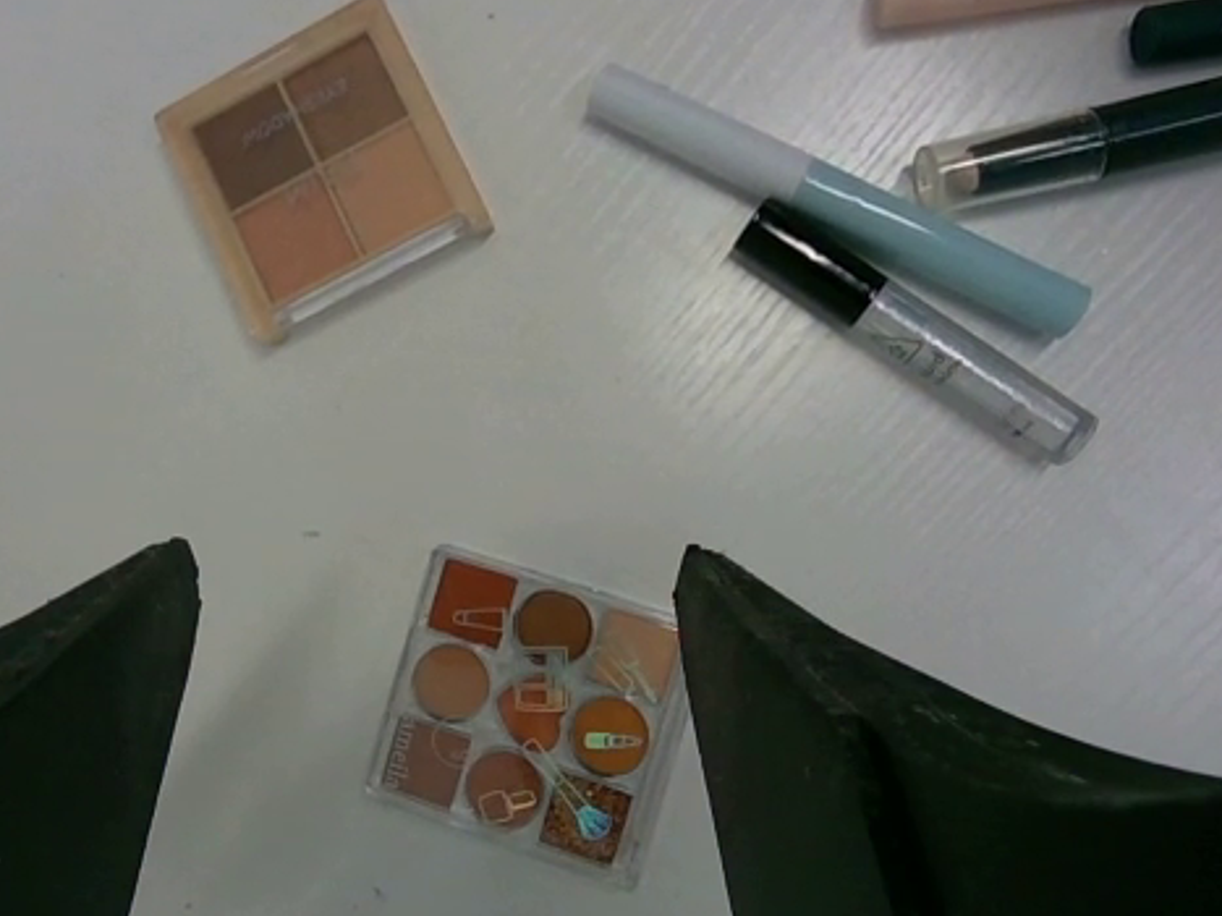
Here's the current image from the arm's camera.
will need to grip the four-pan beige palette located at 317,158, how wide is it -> Approx. 6.8 cm
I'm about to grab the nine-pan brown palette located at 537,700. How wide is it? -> Approx. 7.0 cm
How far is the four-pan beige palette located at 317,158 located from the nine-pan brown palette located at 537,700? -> Approx. 14.7 cm
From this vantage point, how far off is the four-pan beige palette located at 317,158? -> Approx. 26.2 cm
